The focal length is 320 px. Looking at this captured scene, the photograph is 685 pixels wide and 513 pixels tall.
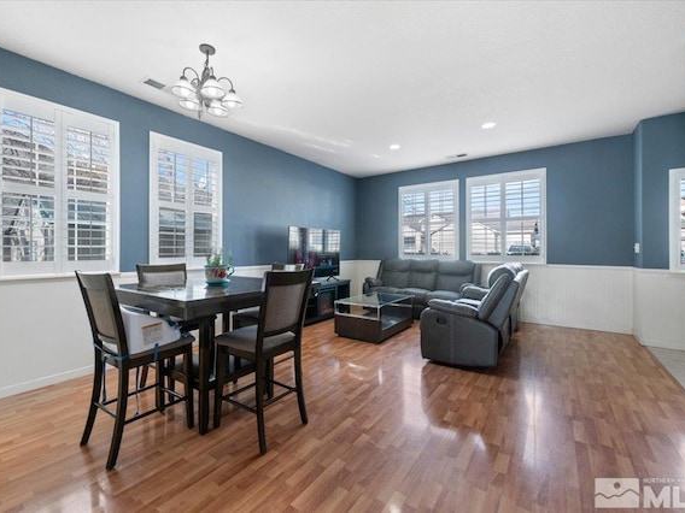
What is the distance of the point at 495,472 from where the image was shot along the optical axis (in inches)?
67.8

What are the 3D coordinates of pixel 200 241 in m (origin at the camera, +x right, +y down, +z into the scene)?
(-1.78, -0.19, 3.99)

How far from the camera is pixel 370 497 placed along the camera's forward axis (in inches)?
60.6

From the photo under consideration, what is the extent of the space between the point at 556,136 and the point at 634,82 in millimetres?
1498

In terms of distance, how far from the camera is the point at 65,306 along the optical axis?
283 cm

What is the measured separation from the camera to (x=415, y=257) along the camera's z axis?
21.0 ft

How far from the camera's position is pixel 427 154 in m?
5.42

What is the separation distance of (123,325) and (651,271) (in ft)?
18.0

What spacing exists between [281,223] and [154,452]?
3712 mm

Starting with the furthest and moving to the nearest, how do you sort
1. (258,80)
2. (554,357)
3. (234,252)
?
(234,252) → (554,357) → (258,80)

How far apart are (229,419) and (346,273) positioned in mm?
4729

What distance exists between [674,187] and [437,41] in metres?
3.57

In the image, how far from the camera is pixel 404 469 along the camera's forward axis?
174cm

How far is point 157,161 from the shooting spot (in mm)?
3505

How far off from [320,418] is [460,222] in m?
4.62

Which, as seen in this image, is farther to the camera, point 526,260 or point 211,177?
point 526,260

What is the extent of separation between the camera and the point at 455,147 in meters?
5.03

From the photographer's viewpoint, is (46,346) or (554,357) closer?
(46,346)

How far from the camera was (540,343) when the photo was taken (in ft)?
13.4

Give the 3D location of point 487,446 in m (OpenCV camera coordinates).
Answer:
(0.86, 1.13, 1.95)

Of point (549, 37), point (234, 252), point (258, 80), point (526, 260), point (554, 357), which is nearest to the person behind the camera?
point (549, 37)

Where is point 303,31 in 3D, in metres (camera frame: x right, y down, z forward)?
(-0.29, -1.64, 2.35)

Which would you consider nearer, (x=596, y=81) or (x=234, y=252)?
(x=596, y=81)
